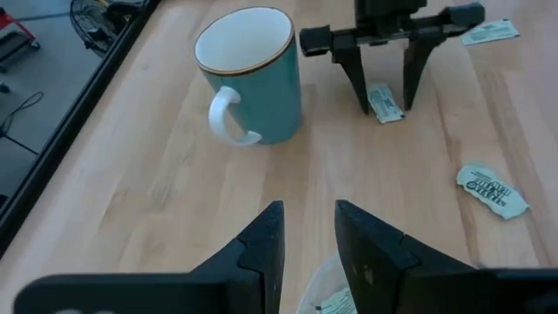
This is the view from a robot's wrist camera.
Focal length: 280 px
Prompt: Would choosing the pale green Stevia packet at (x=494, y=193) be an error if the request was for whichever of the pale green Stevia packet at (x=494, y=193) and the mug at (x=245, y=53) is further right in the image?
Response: no

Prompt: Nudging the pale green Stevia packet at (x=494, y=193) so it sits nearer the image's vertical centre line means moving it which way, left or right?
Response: left

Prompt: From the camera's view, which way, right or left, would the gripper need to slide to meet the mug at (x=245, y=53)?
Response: left

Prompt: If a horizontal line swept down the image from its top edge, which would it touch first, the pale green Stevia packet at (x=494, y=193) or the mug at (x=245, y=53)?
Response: the mug

